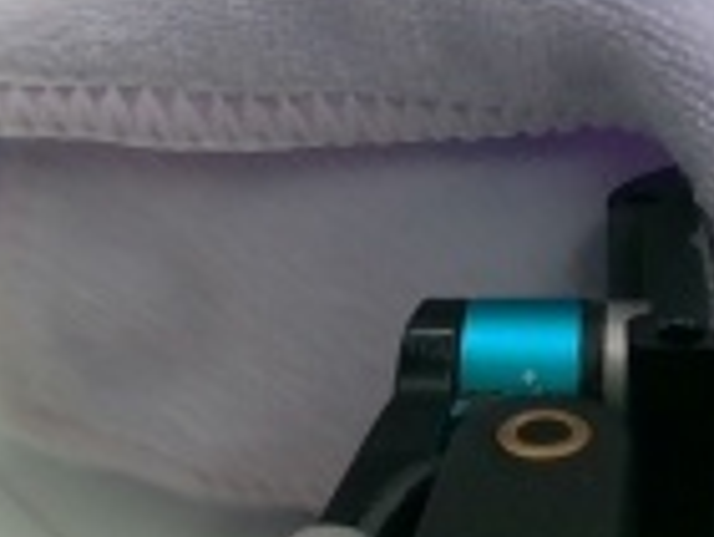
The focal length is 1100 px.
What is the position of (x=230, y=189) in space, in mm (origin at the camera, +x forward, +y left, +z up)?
(101, 10, 7)

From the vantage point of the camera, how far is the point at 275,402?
0.350 feet

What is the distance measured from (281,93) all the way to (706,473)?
4.7 centimetres

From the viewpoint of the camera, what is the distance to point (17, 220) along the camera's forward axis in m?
0.11

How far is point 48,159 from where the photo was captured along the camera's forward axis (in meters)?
0.10

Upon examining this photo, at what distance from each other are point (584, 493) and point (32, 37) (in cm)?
6.3

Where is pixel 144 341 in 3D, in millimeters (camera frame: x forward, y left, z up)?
(108, 18, -7)

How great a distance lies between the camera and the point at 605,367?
0.08 metres

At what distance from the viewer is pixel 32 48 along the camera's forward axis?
0.10 meters

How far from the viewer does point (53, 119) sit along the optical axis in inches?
3.90

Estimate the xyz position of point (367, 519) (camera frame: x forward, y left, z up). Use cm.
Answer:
(7.2, -0.1, -1.6)

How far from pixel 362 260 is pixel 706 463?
0.123ft

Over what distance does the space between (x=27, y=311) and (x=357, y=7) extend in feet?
0.14

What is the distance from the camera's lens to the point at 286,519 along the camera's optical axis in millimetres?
115

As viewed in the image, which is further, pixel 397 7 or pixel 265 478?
pixel 265 478

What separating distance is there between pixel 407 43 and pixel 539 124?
1.3 centimetres

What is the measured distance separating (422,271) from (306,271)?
10 millimetres

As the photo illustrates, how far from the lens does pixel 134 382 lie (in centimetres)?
11.0

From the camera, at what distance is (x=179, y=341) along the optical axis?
10.7cm
